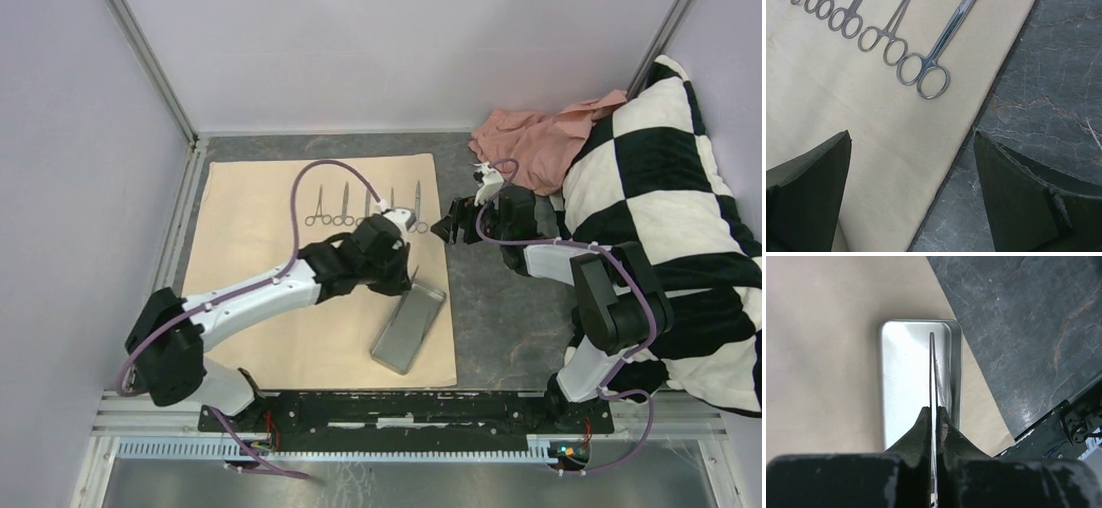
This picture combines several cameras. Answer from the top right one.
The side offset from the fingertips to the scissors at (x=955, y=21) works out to 3.9 centimetres to the right.
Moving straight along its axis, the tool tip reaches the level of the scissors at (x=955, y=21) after 12.4 centimetres.
